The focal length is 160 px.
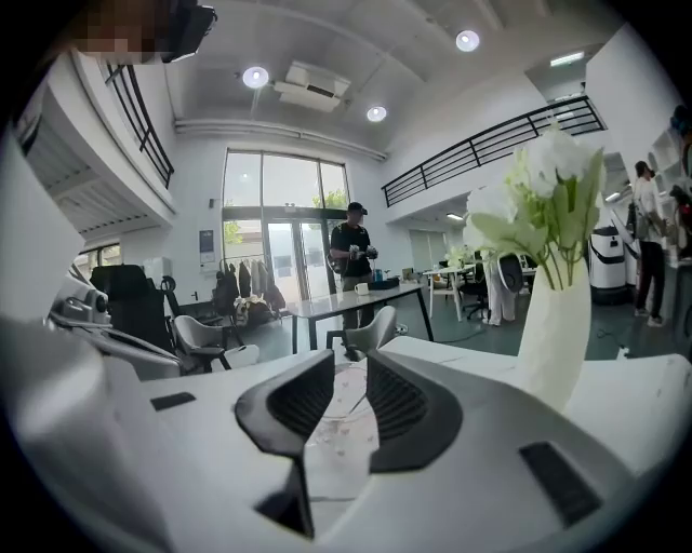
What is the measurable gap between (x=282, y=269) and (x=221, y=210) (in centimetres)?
194.5

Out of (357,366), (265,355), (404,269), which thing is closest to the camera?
(357,366)

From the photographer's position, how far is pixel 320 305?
124.2 cm

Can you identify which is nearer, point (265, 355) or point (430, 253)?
point (265, 355)

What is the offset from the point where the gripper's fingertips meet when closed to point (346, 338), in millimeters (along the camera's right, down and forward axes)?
(-10, 296, 731)

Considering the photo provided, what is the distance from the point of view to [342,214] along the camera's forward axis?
4722 millimetres

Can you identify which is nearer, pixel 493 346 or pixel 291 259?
pixel 493 346

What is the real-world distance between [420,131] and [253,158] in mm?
4643

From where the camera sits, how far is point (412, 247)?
585.9 cm

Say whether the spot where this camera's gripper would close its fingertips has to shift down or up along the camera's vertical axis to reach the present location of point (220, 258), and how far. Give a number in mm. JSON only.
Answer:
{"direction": "up", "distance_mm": 351}

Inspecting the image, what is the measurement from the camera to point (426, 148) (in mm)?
3604

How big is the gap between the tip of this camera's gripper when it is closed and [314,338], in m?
0.899

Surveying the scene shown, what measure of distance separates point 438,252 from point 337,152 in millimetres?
5624

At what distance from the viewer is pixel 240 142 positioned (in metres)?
2.955

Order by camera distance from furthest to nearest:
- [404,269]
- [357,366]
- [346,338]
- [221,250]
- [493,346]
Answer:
[404,269]
[221,250]
[493,346]
[346,338]
[357,366]

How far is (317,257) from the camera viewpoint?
14.010ft

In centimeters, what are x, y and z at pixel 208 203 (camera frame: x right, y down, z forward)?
(-300.0, -148.2, 266.4)

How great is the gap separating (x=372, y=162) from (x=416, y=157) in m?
1.740

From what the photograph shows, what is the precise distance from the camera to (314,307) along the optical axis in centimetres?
116.9

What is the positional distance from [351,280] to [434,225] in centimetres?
584.9

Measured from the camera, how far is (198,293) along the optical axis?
251.3cm

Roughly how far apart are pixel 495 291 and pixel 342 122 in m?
5.984

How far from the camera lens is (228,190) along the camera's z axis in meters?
3.045

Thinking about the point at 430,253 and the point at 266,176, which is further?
the point at 430,253

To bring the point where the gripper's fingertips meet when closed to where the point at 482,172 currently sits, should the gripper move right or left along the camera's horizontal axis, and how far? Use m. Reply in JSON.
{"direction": "right", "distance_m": 2.784}

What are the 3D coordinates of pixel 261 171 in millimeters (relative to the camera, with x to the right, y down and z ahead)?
(-2244, -2593, 3446)

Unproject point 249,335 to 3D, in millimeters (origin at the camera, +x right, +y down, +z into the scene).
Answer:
(-1864, 1152, 2647)
